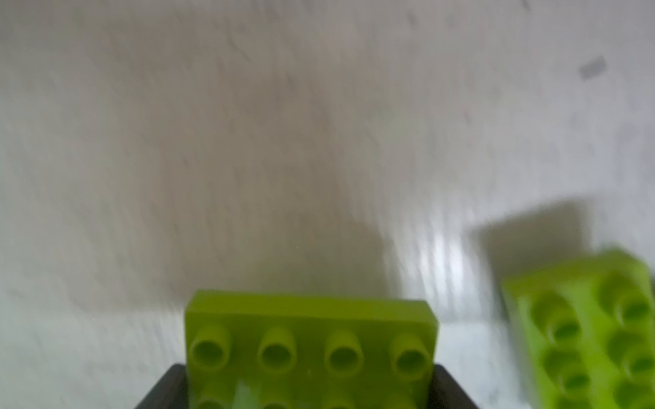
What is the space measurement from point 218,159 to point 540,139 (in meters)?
0.09

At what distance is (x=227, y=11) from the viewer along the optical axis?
84 mm

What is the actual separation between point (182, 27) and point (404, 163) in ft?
0.23

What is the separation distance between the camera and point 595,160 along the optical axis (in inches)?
3.85

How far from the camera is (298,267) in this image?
0.11 meters

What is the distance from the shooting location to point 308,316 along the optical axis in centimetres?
8.2

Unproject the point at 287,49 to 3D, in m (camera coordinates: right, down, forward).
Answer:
(-0.011, -0.039, 0.087)

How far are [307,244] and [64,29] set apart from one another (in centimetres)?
8.8

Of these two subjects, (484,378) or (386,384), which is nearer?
(386,384)

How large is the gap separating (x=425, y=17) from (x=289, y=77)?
0.123ft

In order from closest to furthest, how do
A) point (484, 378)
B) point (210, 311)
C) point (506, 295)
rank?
point (210, 311)
point (506, 295)
point (484, 378)

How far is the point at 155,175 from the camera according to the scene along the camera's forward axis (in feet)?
0.32

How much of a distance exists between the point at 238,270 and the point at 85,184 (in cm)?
5.3

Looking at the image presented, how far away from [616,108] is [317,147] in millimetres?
80

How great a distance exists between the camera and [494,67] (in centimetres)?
8.9

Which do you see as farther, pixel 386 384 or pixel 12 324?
pixel 12 324

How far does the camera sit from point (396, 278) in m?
0.11

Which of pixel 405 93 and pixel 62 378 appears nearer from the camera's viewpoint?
pixel 405 93

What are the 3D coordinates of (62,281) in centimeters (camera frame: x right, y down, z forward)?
(-9.1, 2.5, 10.9)

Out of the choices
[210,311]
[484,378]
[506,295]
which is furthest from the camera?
[484,378]

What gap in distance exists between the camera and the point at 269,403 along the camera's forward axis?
82 millimetres

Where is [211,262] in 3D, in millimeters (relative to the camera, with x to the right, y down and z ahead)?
(-38, 18, 107)

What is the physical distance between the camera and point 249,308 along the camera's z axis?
3.24 inches
